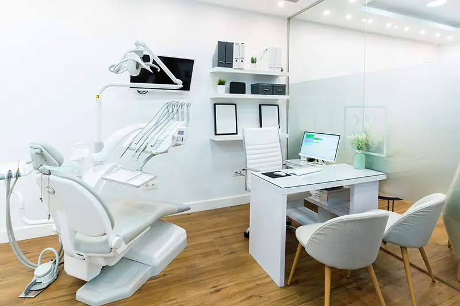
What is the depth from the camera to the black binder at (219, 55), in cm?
331.2
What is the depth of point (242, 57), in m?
3.402
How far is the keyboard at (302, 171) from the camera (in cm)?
256.1
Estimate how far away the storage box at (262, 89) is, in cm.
363.1
